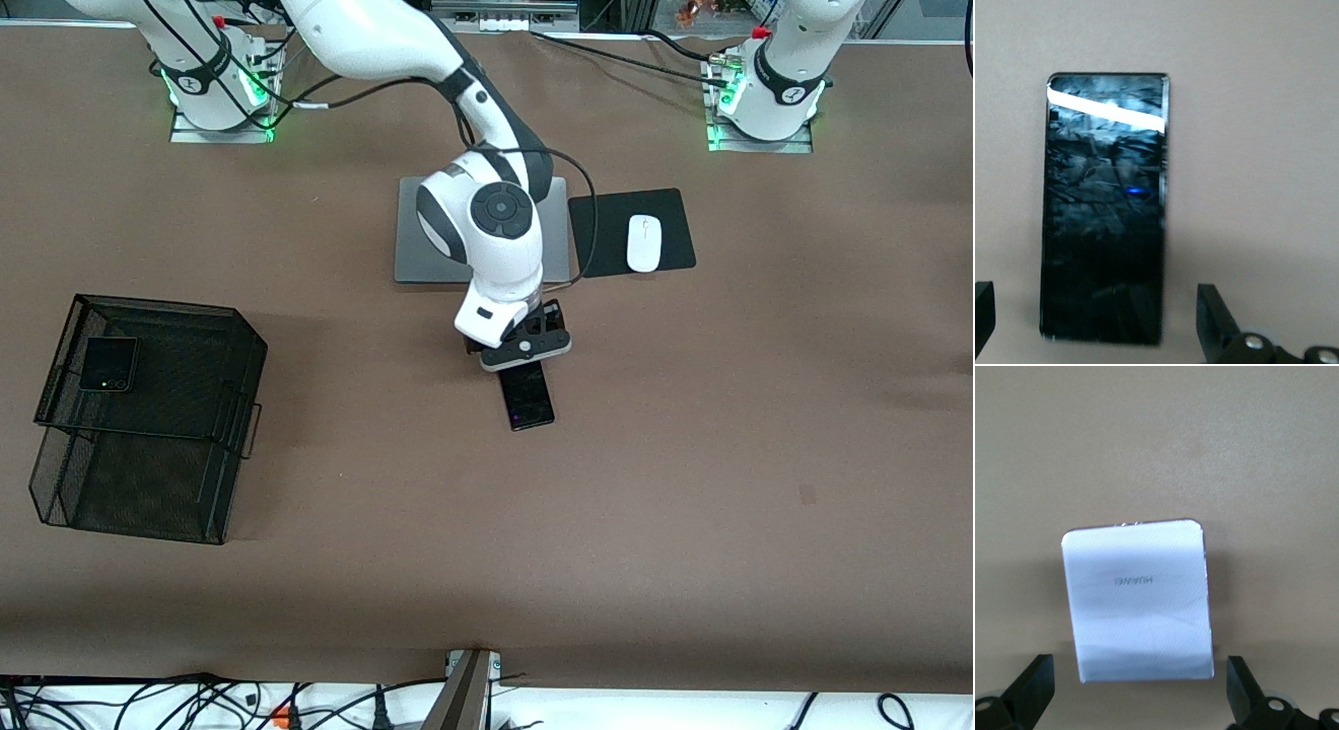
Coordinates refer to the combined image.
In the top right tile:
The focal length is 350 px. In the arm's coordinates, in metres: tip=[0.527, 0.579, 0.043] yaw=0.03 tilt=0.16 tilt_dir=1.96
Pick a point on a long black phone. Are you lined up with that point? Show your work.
Long black phone: pixel (1105, 209)
Where the gripper would land: (1105, 272)
Offset right in the picture ≈ 0.000 m
Offset up in the picture ≈ 0.036 m
Picture right, in the arm's axes = (cos(yaw), sin(yaw)) = (cos(0.03), sin(0.03)) = (1.000, 0.030)
Picture up, in the arm's axes = (-sin(yaw), cos(yaw)) = (-0.030, 1.000)
Move = offset right × picture right + offset up × picture up = 0.000 × (1.000, 0.030) + 0.036 × (-0.030, 1.000) = (-0.001, 0.036) m
New position = tip + move = (0.527, 0.579) + (-0.001, 0.036) = (0.526, 0.615) m
Distance to move = √((-0.001)² + 0.036²) = 0.036 m
Lined up (within 0.02 m)? 0.036 ≥ 0.02, so no
